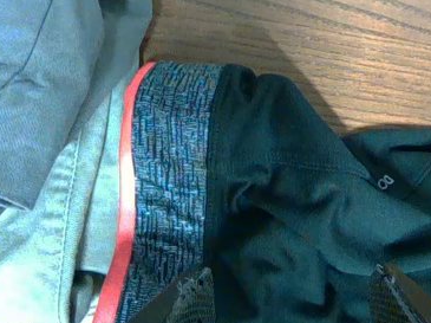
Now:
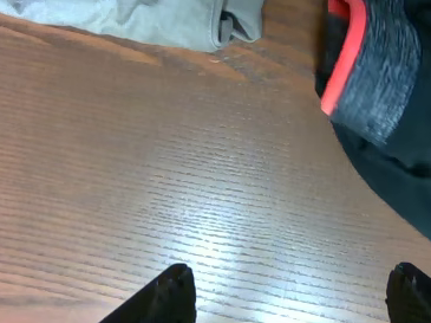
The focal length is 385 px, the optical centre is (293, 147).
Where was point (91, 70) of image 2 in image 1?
out of view
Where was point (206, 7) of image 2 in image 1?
[49, 286]
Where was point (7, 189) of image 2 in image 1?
out of view
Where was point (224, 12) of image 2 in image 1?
[82, 271]
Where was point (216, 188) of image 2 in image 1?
out of view
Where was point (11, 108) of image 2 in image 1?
out of view
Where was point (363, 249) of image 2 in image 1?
out of view
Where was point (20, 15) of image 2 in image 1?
out of view
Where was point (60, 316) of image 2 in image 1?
out of view
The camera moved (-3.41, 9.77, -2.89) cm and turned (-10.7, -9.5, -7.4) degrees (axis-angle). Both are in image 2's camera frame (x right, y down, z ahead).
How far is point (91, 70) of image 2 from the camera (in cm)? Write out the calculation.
In image 1: out of view, so can't triangulate
Depth by eye ≈ 26.5 cm
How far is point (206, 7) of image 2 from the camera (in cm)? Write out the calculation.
In image 1: (49, 286)
Lens distortion: small
Without the rotation = (49, 286) rotated by (10.7, 9.5, 7.4) degrees = (129, 177)
Disparity in y = 177 - 7 = 170 px
Pixels from centre = 177 - 147 = 30 px
Depth = (focal length * move down - pixels from centre * move ahead) / disparity = (385 * 9.77 - 30 * (-2.89)) / 170 = (3761.45 - (-86.7)) / 170 = 3848.15 / 170 = 22.6 cm
